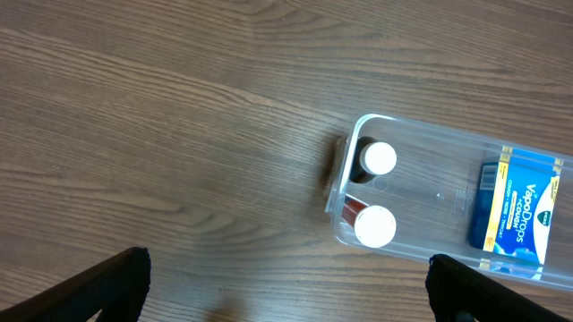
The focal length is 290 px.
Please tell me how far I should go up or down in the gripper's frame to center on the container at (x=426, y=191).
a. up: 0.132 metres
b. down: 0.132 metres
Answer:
b.
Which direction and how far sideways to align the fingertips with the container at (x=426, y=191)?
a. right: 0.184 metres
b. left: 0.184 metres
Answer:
a.
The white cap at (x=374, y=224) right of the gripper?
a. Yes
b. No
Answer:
a.
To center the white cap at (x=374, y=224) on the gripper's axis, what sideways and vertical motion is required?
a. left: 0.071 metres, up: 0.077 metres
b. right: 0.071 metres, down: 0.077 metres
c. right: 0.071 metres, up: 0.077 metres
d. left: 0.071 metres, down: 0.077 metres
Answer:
b.
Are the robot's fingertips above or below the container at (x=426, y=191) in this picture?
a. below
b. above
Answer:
a.
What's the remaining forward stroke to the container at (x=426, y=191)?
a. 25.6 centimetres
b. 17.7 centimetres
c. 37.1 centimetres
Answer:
a.
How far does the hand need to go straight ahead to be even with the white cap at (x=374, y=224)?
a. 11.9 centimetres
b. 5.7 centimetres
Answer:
a.
